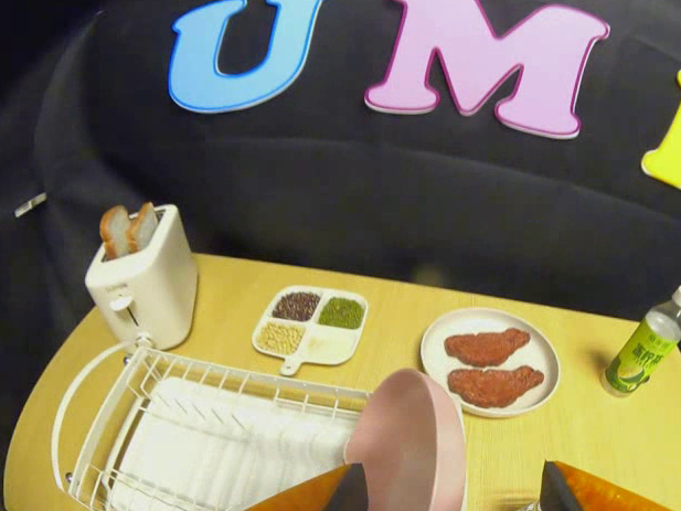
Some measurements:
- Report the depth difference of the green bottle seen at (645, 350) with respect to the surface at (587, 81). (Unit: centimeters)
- roughly -10.6 centimeters
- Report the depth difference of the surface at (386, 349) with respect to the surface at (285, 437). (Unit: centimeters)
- roughly 13.2 centimeters
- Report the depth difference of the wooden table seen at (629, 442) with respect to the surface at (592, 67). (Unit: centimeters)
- roughly -11.8 centimeters
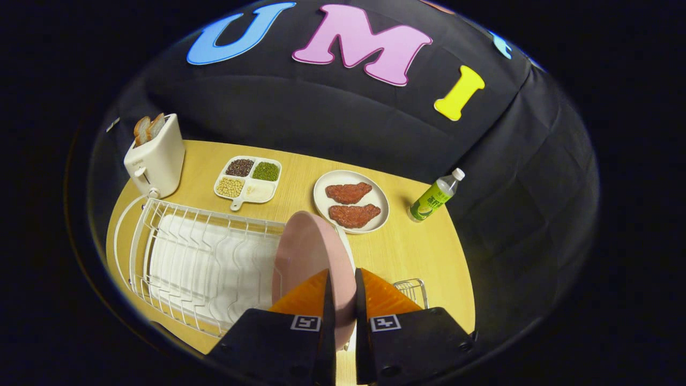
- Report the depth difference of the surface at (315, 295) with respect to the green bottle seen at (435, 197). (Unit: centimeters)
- roughly -32.4 centimeters
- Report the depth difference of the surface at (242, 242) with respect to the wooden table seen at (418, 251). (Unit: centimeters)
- roughly -13.3 centimeters
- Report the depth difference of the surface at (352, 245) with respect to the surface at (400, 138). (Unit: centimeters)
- roughly -23.8 centimeters
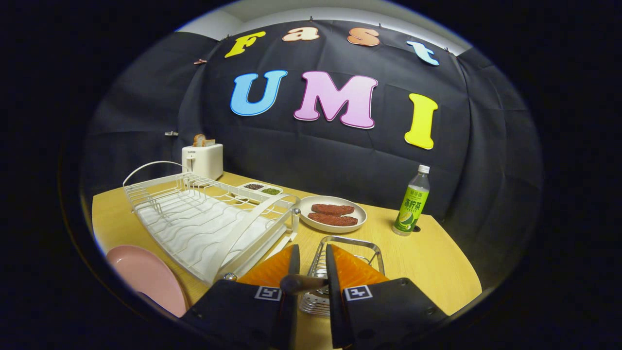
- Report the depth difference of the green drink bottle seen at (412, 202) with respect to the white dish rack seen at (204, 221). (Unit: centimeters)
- roughly 4.9 centimeters
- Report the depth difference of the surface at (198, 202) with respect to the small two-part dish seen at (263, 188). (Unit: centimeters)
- roughly -22.1 centimeters
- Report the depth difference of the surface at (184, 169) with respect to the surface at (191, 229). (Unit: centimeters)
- roughly 19.3 centimeters
